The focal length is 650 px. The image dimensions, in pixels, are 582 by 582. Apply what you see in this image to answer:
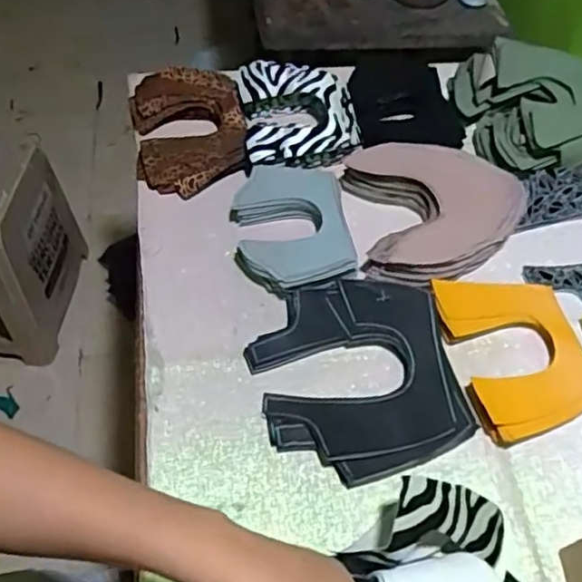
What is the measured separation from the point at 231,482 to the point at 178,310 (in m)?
0.182

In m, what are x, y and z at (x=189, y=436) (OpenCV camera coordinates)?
(-0.092, 0.130, 0.592)

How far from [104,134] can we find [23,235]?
63.8cm

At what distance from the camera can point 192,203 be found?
0.737 m

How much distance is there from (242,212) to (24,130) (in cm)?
130.1

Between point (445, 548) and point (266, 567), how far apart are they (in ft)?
0.764

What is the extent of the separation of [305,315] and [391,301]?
0.088m

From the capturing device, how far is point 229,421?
0.602 m

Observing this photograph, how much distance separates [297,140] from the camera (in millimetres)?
744

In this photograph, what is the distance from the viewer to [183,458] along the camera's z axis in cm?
58.1

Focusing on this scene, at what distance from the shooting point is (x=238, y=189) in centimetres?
73.7

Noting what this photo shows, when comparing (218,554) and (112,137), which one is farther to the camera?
(112,137)

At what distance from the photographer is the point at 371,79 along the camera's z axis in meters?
0.875

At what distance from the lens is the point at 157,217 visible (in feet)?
2.382

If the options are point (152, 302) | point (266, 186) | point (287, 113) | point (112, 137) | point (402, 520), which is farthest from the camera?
point (112, 137)

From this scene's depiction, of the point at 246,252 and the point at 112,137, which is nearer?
the point at 246,252

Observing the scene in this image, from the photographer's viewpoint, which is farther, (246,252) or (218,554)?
(246,252)

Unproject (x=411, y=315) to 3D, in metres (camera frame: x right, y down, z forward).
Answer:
(0.119, 0.023, 0.655)

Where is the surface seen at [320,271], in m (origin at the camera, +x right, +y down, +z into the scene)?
(0.030, -0.020, 0.666)

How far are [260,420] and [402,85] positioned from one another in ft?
1.618

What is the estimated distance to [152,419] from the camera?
0.596m

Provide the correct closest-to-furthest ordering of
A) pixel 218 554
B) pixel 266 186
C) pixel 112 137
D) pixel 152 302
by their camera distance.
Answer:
pixel 218 554, pixel 152 302, pixel 266 186, pixel 112 137

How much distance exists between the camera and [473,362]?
2.163 ft
